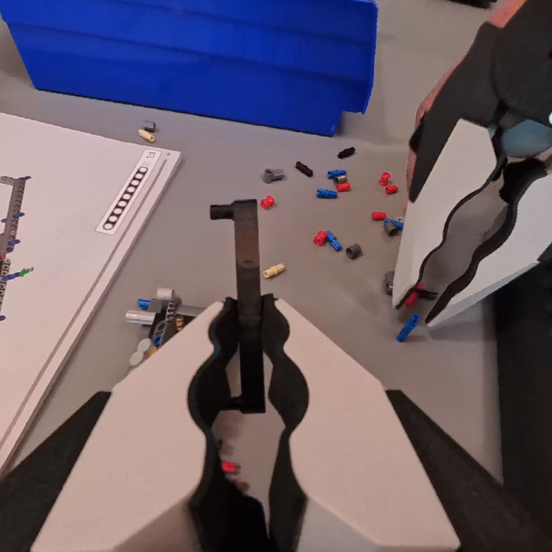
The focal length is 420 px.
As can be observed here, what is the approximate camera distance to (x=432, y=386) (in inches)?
9.55

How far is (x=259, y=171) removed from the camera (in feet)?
1.177

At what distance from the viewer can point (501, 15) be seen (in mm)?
228

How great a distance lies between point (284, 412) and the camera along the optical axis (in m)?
0.104

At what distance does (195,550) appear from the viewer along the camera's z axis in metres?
0.063

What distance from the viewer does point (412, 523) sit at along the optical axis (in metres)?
0.063

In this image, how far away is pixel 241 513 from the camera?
17.9 cm

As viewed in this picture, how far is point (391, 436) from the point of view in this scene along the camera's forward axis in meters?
0.081

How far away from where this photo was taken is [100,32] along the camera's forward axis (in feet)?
1.156
